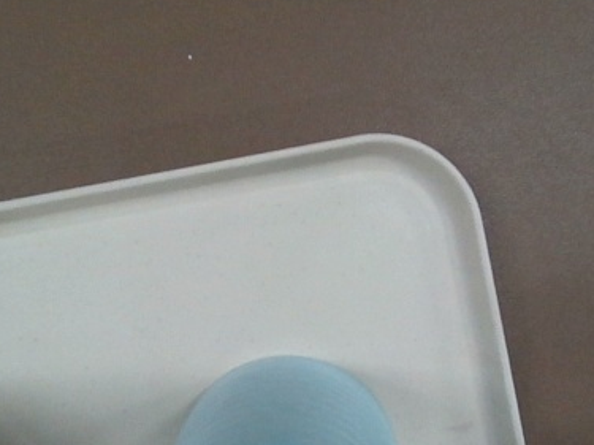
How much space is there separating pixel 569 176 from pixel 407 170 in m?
0.058

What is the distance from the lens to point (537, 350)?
208 millimetres

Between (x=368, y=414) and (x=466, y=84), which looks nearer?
(x=368, y=414)

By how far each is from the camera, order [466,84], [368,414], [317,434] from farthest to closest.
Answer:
1. [466,84]
2. [368,414]
3. [317,434]

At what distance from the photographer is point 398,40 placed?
21.9cm

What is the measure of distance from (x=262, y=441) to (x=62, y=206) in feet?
0.390

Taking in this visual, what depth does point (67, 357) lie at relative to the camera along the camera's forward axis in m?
0.207

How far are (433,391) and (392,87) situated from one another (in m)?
0.106

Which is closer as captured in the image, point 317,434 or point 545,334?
point 317,434

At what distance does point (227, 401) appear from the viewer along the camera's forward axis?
0.176 meters

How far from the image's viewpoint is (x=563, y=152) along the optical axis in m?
0.214

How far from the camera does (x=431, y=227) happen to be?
210 mm

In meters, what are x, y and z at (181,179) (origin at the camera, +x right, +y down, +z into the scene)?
(-0.038, -0.014, 0.208)

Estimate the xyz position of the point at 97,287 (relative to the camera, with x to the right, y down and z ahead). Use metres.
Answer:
(-0.068, 0.022, 0.210)

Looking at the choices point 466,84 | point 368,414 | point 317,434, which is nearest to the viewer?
point 317,434

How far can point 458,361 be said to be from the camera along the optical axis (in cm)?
20.5

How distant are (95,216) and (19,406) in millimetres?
69

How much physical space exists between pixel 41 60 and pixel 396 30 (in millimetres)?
124

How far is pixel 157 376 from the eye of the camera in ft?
0.677

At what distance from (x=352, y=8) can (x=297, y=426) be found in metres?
0.147

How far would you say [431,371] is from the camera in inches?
8.08

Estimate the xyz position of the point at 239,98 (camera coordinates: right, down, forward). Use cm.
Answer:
(-2.0, -4.3, 21.7)

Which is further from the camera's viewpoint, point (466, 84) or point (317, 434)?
point (466, 84)
